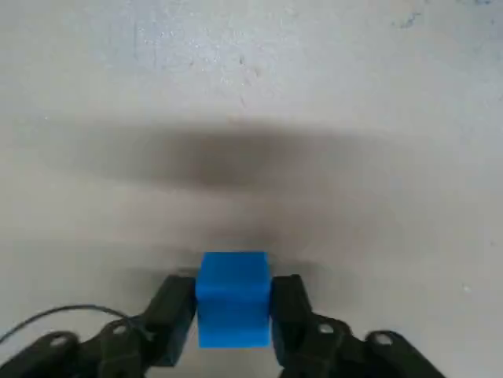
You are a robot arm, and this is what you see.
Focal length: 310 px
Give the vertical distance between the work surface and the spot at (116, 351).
approx. 8.3 centimetres
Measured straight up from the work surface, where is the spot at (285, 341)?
approx. 6.9 centimetres
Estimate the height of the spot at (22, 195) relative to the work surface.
approx. 0.0 centimetres
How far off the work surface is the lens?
approx. 15.5 centimetres
